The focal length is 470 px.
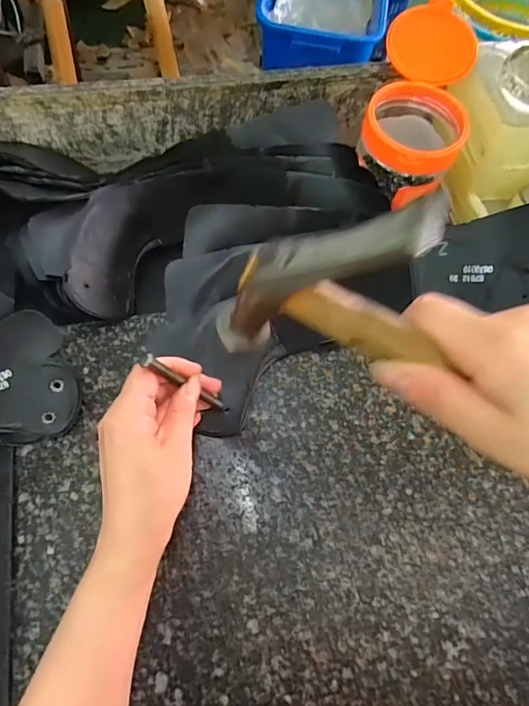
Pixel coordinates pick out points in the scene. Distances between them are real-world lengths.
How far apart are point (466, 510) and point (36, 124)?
0.50 meters

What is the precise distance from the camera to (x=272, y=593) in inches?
13.14

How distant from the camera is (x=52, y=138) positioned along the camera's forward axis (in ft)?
1.48

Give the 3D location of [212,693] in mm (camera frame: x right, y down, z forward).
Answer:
(-34, 225, 309)

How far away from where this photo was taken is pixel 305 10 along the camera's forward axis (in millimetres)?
1322

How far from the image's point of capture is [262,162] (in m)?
0.43

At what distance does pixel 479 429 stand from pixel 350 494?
0.606 feet

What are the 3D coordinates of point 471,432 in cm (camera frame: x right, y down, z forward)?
(8.8, 3.4, 20.0)

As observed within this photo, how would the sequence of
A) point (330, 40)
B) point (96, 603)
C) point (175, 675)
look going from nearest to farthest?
1. point (96, 603)
2. point (175, 675)
3. point (330, 40)

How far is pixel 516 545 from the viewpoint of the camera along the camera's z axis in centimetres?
35.7

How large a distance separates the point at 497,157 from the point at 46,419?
43.3 cm

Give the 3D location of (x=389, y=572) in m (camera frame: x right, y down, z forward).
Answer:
(0.091, 0.161, 0.344)

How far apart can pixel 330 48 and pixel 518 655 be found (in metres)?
1.23

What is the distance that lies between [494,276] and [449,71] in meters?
0.20

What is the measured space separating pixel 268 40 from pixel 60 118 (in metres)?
0.94

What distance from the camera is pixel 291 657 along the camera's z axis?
32.0 centimetres

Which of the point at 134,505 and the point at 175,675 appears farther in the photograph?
the point at 175,675

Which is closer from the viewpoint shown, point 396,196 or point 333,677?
point 333,677

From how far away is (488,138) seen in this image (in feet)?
1.32

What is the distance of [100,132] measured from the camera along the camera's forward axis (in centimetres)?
45.2

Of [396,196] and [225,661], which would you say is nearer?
[225,661]

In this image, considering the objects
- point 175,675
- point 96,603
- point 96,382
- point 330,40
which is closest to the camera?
point 96,603

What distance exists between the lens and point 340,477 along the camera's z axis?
368 mm
